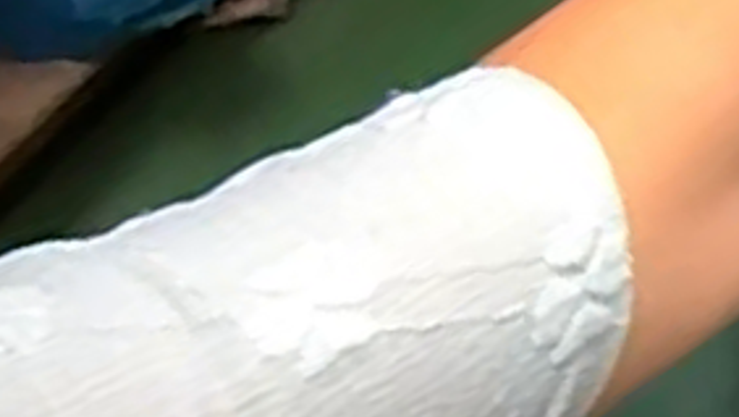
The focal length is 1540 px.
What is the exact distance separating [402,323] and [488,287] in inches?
0.68

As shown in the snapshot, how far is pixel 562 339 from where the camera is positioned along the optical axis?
0.274 meters

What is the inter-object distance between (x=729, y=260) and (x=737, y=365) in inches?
10.84

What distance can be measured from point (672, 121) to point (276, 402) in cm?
9.8

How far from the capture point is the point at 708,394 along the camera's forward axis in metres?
0.573

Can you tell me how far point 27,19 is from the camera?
4.144 feet

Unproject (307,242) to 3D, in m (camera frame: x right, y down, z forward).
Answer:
(-0.011, 0.006, 0.265)

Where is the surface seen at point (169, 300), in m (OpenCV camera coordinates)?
(-0.032, 0.015, 0.252)

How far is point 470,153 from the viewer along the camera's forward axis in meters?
0.280

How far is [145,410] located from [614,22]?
0.123 meters

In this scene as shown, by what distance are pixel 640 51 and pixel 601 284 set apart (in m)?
0.050

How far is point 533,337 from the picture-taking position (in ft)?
0.887

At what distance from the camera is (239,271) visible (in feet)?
0.852

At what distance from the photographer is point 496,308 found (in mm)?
265

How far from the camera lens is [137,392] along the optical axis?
0.788ft

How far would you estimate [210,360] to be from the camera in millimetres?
247

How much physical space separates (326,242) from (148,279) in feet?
0.102

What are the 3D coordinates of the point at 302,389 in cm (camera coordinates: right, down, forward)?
(-1.1, 2.9, 25.1)
